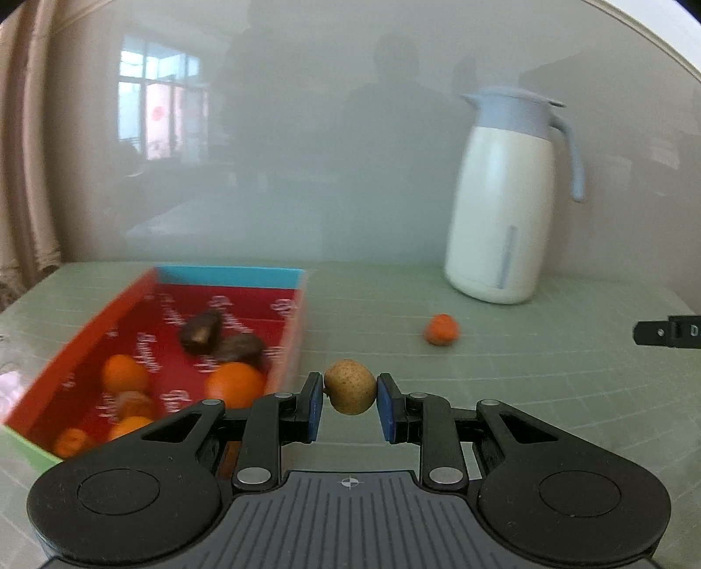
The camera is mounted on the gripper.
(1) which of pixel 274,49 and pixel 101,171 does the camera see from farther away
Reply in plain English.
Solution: Pixel 101,171, I'd say.
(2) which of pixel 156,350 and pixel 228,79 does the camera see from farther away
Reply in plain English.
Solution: Pixel 228,79, I'd say.
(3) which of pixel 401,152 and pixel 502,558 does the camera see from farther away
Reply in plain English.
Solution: Pixel 401,152, I'd say.
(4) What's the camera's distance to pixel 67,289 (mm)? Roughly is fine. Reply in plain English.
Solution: I'd say 364 millimetres.
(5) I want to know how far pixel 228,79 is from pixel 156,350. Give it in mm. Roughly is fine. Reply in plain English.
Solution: I get 388 millimetres.
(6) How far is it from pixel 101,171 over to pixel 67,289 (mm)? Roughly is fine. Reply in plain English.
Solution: ~228 millimetres
